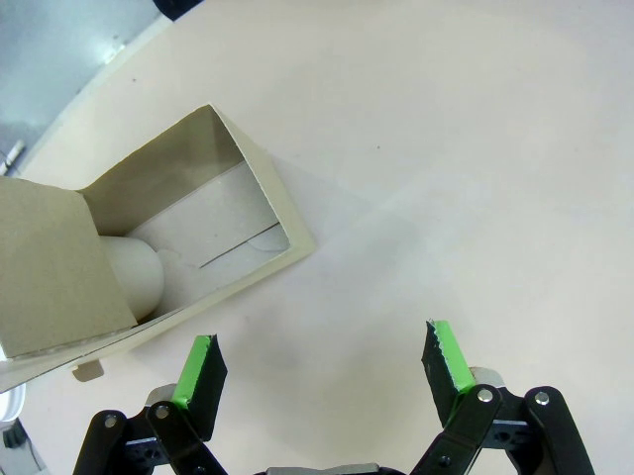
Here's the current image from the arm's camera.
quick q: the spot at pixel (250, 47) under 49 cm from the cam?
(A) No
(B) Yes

(B)

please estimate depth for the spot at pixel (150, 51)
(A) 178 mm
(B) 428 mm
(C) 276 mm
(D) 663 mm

(C)

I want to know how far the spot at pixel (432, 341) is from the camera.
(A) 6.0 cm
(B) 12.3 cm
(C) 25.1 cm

(B)

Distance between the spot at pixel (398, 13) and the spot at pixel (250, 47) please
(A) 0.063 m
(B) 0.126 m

(B)

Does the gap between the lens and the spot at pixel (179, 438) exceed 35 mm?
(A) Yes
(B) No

(A)

